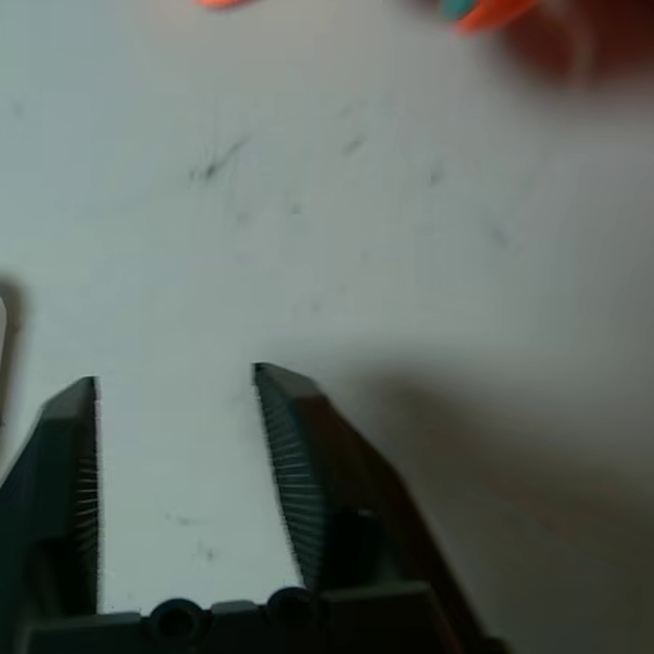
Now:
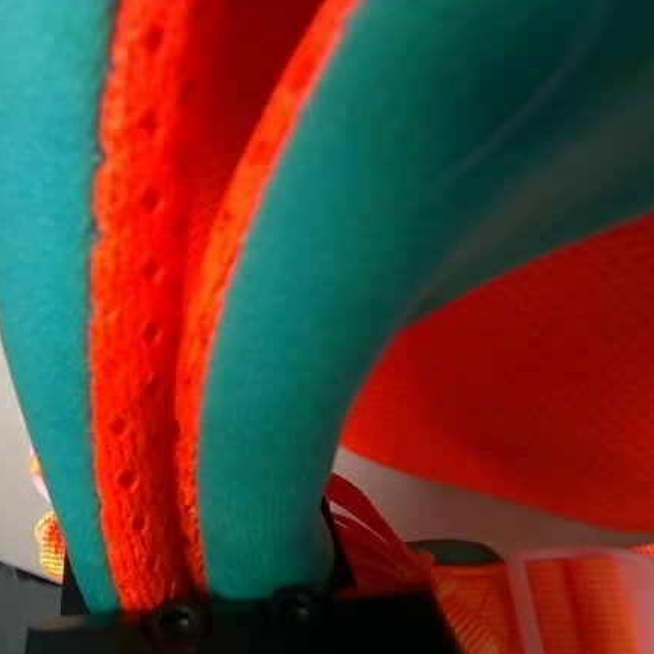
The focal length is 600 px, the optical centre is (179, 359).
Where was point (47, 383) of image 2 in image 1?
moved
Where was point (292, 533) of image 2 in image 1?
moved
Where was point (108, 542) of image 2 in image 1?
moved
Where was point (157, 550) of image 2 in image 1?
moved
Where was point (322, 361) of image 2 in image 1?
out of view
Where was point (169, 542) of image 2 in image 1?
moved
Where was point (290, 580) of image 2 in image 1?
on the gripper
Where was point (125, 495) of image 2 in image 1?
moved
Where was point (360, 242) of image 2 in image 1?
out of view
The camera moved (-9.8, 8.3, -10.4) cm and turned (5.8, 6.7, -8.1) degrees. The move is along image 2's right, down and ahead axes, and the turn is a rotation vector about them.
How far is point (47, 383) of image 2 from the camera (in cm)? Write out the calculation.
In image 1: it moved, so can't triangulate
Depth by eye ≈ 6.4 cm
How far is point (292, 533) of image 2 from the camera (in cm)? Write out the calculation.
In image 1: it moved, so can't triangulate
Depth by eye ≈ 7.3 cm
